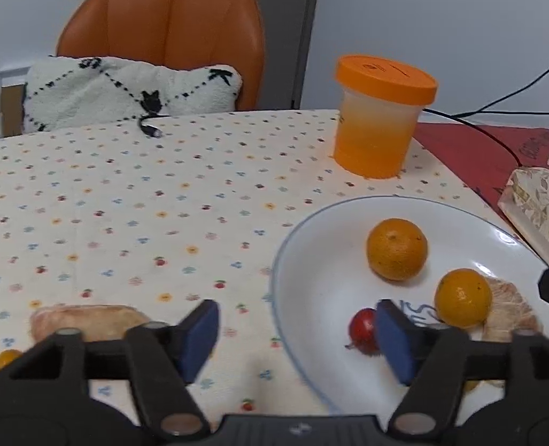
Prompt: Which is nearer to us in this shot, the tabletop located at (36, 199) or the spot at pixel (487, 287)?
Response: spot at pixel (487, 287)

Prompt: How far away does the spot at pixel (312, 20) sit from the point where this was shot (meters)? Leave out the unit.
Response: 1.598

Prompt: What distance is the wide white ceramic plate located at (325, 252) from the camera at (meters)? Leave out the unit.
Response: 0.255

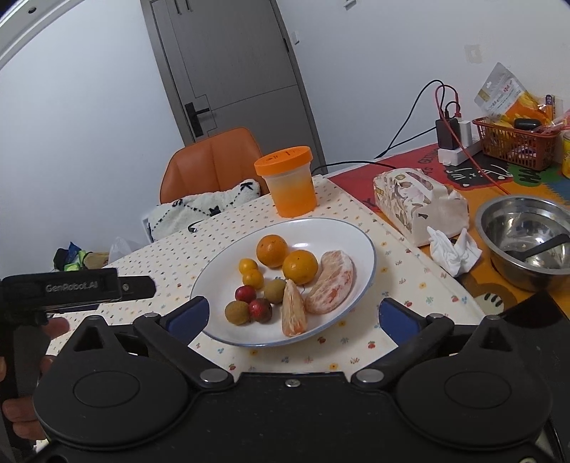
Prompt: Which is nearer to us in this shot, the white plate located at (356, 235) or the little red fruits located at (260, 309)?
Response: little red fruits

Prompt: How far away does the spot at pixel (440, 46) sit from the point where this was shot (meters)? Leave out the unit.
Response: 0.546

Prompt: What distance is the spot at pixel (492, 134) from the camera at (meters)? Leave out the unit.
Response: 0.439

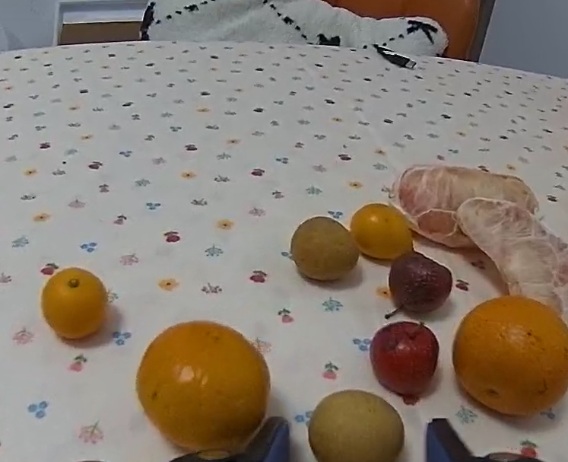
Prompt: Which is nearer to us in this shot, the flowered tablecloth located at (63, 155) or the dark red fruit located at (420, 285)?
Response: dark red fruit

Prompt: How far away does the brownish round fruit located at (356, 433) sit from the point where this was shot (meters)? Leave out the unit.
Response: 0.149

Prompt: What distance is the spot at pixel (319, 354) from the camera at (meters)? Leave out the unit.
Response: 0.198

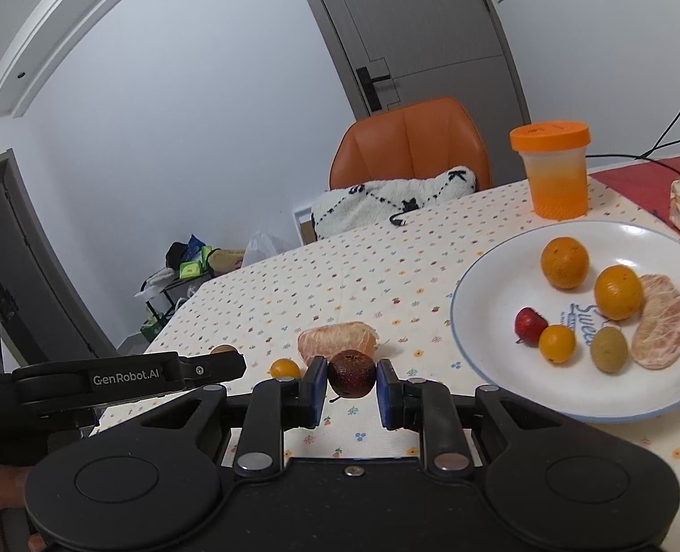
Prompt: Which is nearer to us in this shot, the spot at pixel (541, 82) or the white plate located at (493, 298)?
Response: white plate located at (493, 298)

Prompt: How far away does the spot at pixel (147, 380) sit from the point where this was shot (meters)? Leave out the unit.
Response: 0.118

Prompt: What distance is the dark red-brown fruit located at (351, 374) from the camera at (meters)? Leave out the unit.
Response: 0.126

